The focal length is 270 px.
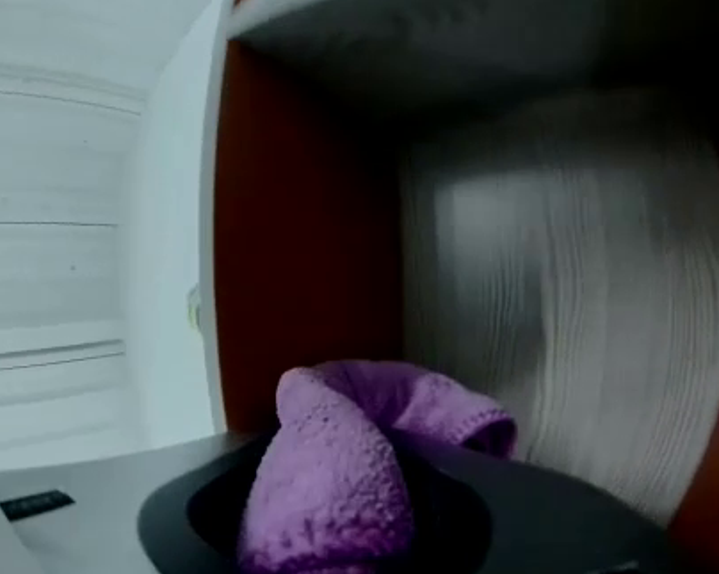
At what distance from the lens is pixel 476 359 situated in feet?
0.538

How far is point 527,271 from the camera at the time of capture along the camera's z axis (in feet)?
0.475

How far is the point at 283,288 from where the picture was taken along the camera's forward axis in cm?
12.5

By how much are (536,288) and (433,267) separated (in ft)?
0.211

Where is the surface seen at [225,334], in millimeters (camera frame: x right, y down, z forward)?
(-57, 21, 105)

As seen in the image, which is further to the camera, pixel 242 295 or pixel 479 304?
pixel 479 304

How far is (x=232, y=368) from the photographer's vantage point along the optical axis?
0.112 metres

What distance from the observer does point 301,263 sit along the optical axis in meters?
0.133

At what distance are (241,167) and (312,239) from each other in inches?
2.00

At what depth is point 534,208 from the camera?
0.458ft

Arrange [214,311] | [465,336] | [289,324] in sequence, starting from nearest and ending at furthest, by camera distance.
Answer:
[214,311] < [289,324] < [465,336]

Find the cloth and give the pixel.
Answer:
[344, 487]

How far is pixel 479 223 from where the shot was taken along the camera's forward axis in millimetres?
158

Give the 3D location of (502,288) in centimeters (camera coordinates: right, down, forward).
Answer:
(8.6, 0.1, 15.3)

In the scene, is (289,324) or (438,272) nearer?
(289,324)

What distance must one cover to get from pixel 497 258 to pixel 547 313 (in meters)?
0.043

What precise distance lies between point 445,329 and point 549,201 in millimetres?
100

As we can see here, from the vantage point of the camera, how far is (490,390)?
6.24 inches
